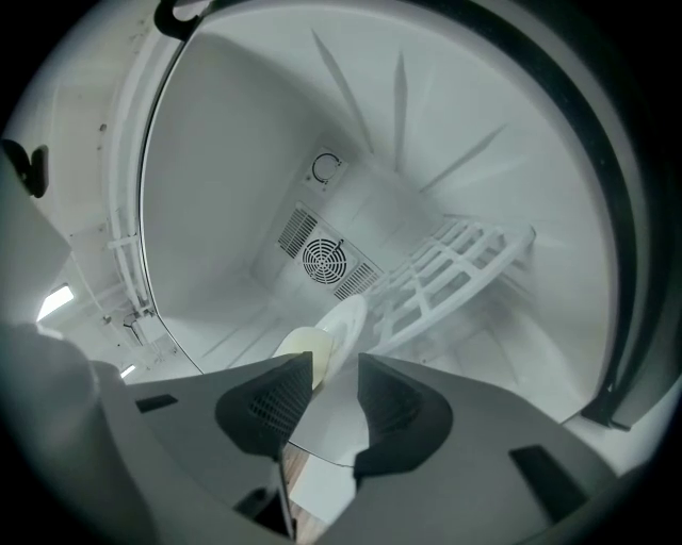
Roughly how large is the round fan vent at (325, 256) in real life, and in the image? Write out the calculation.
Physical size ≈ 8.0 cm
Edges: (325, 238), (325, 284)
Apparent size = 284 - 238 = 46 px
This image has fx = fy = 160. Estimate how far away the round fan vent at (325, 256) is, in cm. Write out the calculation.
Distance = focal length × physical size / apparent size = 160 × 8.0 / 46 = 27.8 cm
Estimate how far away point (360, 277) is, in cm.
26.6
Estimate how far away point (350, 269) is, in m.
0.263
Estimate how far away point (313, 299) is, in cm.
31.6
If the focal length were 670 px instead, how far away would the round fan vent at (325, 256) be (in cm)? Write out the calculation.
Distance = focal length × physical size / apparent size = 670 × 8.0 / 46 = 116.5 cm
